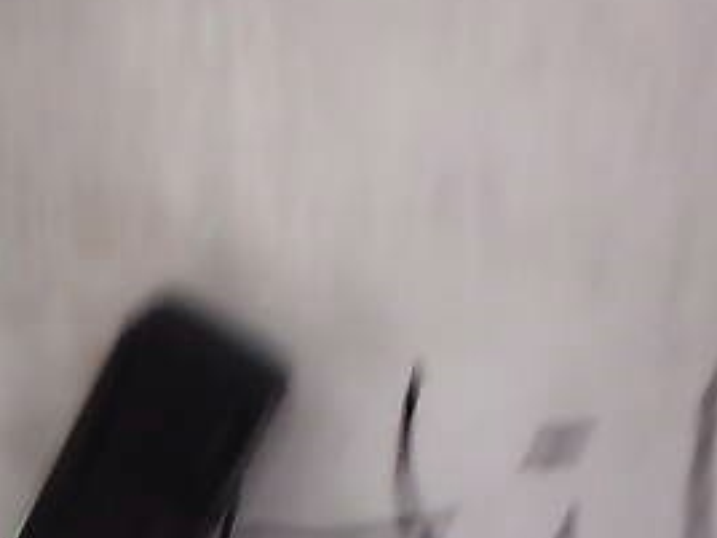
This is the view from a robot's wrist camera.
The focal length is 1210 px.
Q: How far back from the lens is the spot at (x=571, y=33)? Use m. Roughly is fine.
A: I'd say 0.32 m.
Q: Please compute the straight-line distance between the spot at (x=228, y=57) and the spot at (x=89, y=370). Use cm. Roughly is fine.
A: Roughly 11 cm.
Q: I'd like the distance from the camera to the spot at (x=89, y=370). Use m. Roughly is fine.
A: I'd say 0.39 m.
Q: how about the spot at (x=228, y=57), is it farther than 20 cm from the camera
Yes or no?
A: yes
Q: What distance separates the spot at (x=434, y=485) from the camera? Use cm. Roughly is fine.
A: That's 36 cm.
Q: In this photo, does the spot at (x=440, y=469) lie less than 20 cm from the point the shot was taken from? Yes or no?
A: no
